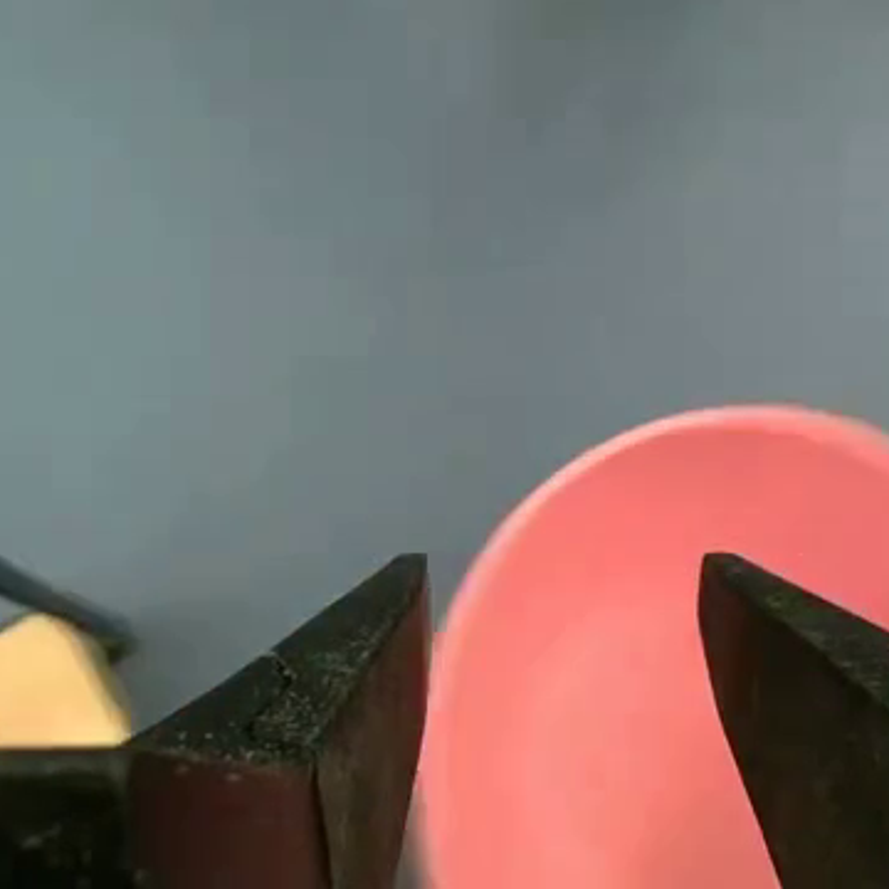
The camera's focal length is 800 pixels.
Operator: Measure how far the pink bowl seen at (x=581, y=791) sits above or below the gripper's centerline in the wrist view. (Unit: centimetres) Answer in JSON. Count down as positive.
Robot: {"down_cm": 11.4}
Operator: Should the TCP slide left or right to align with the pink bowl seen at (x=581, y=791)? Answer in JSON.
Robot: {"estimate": "right"}
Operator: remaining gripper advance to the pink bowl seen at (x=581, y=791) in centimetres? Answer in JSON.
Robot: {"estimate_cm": 8.6}
